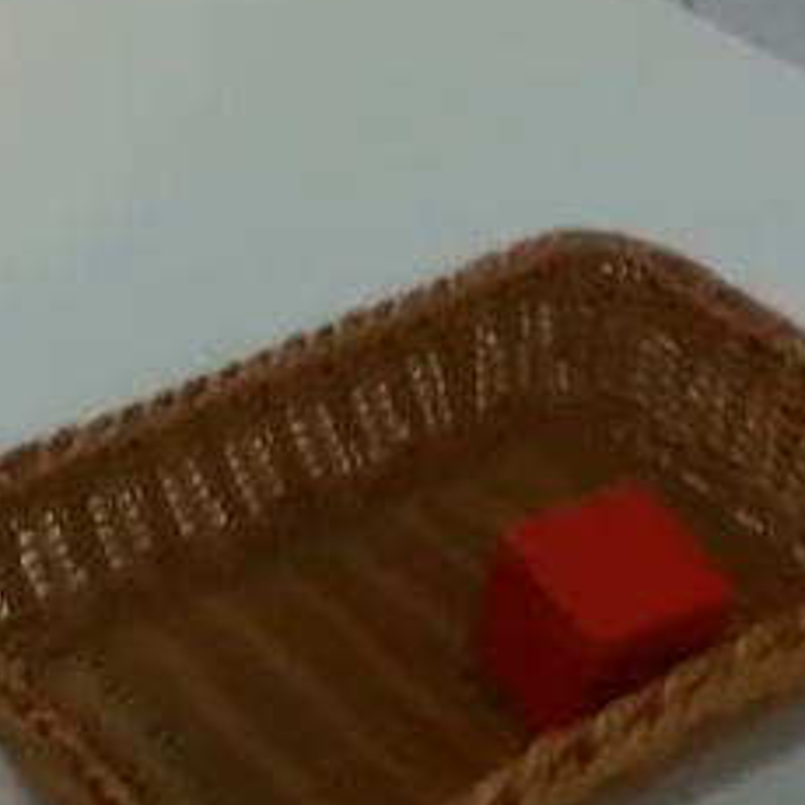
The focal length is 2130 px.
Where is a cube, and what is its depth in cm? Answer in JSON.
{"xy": [603, 593], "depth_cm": 57.0}
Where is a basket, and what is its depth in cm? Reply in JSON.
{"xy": [201, 603], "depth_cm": 64.8}
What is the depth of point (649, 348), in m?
0.699
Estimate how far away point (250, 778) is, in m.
0.593
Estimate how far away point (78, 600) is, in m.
0.635
